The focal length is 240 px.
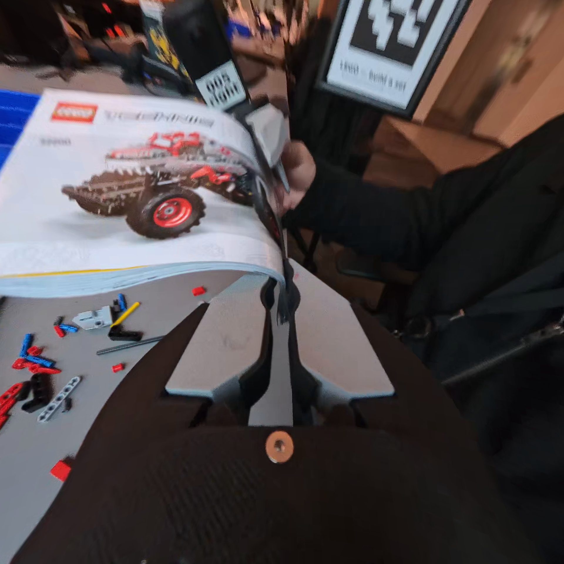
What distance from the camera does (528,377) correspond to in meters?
0.208

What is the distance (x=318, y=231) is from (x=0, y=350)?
1.270ft

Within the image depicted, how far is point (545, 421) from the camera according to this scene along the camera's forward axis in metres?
0.190

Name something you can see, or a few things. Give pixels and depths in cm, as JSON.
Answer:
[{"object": "instruction booklet", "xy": [128, 195], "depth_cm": 11.0}, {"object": "yellow axle", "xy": [125, 314], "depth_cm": 27.5}, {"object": "grey table", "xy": [91, 390], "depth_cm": 22.4}]

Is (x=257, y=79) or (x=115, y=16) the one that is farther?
(x=115, y=16)

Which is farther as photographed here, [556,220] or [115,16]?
[115,16]

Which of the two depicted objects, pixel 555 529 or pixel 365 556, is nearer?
pixel 365 556

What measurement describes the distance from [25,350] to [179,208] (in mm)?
259

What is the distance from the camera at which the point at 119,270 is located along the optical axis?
0.094 m

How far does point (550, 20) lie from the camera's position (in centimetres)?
393.7

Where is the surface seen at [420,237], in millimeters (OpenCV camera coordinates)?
(222, -71, 379)

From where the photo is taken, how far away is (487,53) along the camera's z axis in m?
4.252

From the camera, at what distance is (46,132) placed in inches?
4.86

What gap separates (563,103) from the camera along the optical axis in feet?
10.978

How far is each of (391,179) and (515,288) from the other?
268.1 centimetres

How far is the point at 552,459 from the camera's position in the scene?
180 mm

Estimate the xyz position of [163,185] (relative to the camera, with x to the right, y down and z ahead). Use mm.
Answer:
(-58, -47, 115)
